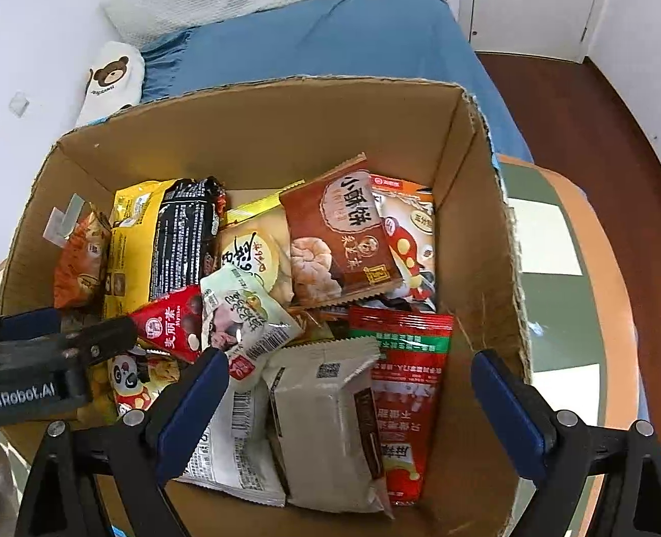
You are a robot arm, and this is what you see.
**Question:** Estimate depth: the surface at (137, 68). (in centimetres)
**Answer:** 101.8 cm

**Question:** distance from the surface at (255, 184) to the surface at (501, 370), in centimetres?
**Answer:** 22.8 cm

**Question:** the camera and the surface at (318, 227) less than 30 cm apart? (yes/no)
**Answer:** Yes

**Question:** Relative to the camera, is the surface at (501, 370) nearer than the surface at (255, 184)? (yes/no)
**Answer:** Yes

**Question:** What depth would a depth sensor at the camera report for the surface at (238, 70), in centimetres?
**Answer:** 86.3 cm

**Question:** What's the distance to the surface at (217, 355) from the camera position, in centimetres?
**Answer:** 10.0 cm

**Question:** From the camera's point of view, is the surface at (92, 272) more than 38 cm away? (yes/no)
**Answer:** No

